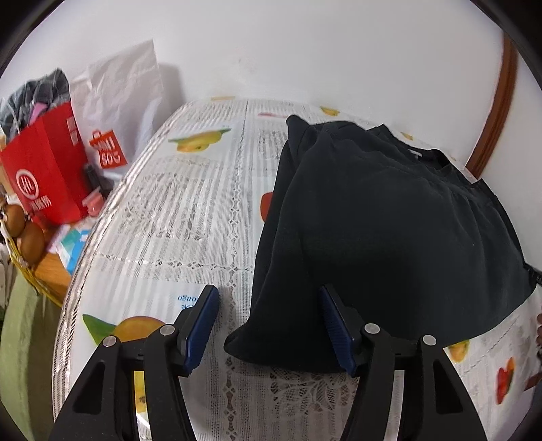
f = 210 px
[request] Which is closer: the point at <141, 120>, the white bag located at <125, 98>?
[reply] white bag located at <125, 98>
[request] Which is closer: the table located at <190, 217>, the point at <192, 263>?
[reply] point at <192, 263>
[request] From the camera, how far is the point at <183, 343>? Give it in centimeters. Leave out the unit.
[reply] 6.7
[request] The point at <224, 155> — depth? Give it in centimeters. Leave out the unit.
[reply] 22.2
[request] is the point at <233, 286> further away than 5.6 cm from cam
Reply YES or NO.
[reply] YES
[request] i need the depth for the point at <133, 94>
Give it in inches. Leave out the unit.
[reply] 10.6
